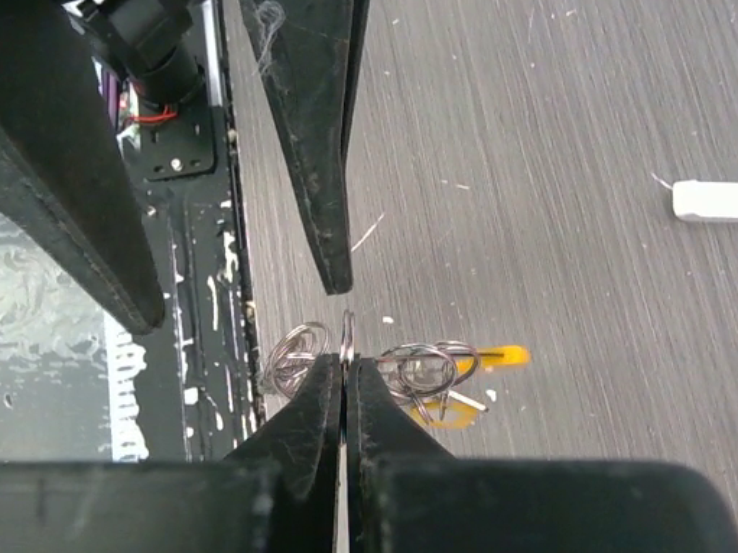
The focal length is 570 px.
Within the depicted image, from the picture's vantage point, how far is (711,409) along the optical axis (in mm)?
456

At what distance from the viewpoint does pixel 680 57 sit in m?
0.53

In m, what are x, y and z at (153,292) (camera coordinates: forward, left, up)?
(0.133, 0.051, -0.004)

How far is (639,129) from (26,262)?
57.5cm

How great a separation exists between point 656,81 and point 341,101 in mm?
525

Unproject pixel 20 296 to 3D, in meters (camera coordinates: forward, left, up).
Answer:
(0.512, 0.322, -0.019)

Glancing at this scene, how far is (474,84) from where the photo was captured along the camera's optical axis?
1.763 ft

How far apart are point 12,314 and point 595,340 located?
0.52 m

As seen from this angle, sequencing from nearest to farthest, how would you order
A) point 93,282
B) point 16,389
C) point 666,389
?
1. point 93,282
2. point 666,389
3. point 16,389

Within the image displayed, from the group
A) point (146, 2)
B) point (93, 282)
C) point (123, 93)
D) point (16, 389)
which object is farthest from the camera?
point (123, 93)

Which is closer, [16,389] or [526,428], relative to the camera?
[526,428]

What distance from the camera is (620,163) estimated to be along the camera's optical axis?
510 mm

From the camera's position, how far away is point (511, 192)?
0.51 meters

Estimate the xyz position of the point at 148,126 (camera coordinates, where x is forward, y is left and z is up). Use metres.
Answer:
(0.540, 0.211, 0.143)

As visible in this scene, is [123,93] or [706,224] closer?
[706,224]

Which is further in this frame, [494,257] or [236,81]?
[236,81]

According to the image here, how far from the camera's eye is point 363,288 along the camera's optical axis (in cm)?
49.7

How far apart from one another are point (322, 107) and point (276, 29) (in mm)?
15

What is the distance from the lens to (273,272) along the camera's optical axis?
506 mm

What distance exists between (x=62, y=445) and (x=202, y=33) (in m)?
0.41

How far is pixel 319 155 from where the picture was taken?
10.4 centimetres

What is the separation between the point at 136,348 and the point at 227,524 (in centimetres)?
50.5

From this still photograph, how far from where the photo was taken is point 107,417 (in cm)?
48.1
